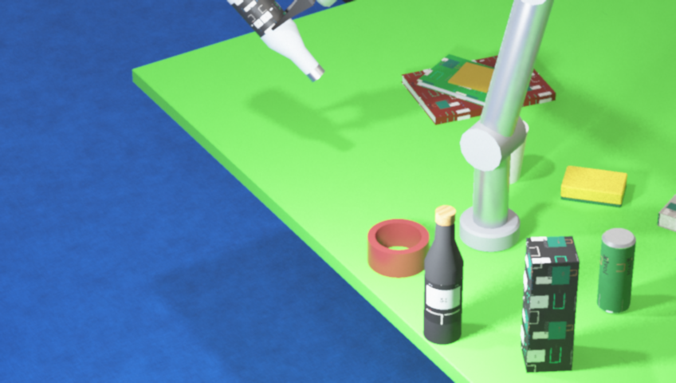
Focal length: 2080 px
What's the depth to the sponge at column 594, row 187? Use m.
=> 3.54
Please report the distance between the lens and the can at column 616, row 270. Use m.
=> 3.24
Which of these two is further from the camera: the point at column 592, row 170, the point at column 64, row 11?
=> point at column 64, row 11
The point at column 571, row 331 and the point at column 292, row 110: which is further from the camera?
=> point at column 292, row 110
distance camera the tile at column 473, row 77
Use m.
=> 3.84
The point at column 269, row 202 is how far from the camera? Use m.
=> 3.58
